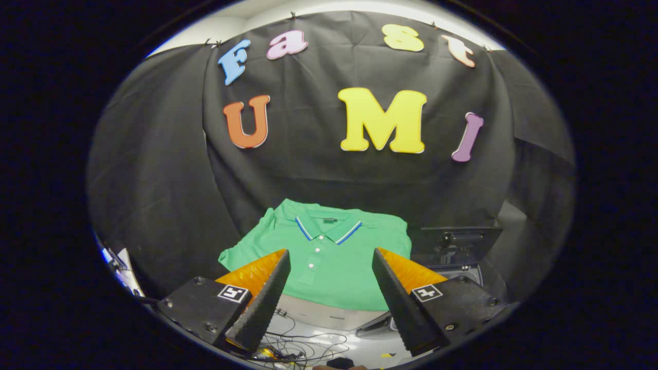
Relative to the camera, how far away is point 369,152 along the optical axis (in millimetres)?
735

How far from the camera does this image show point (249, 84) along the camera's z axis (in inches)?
25.50

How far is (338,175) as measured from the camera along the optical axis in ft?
2.72

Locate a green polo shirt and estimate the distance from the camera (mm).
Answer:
(329,257), 310 mm

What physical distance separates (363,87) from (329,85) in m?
0.15

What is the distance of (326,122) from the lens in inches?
27.70

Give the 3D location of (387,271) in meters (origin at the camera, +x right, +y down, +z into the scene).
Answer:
(0.038, 0.068, 0.098)

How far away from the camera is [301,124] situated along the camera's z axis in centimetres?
73.5

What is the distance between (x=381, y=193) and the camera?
0.83 m

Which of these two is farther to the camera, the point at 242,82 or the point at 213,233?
the point at 213,233

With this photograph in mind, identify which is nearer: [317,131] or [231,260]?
[231,260]

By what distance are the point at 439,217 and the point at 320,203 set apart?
72.6 centimetres

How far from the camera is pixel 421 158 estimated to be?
2.274 ft

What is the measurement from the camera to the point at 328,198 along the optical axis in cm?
90.5

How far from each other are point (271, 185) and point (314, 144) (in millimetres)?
398

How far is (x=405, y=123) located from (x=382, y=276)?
703 millimetres

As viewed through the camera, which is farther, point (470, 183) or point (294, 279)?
point (470, 183)

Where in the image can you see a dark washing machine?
[457,246]

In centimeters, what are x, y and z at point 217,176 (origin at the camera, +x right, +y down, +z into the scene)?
(-78.5, -8.8, 91.1)
